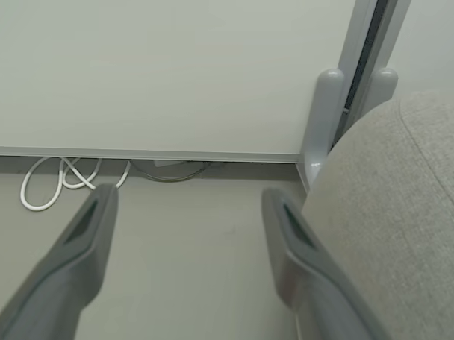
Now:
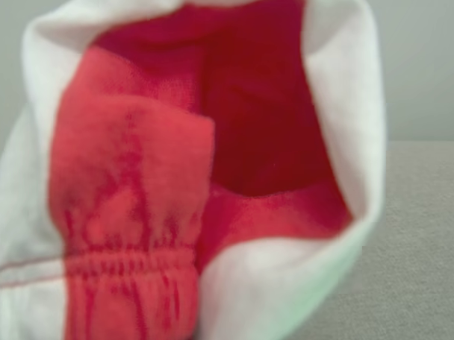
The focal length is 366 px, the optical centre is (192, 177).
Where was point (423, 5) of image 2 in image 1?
out of view
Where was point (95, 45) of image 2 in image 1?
moved
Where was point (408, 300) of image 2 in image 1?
out of view
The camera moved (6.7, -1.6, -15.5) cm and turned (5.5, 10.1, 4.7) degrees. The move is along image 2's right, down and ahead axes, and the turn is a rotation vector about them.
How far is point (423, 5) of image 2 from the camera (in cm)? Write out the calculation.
Match in image 1: out of view, so can't triangulate
Depth by eye ≈ 65.0 cm
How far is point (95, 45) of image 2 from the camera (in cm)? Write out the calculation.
Match in image 1: it moved, so can't triangulate
Depth by eye ≈ 7.0 cm
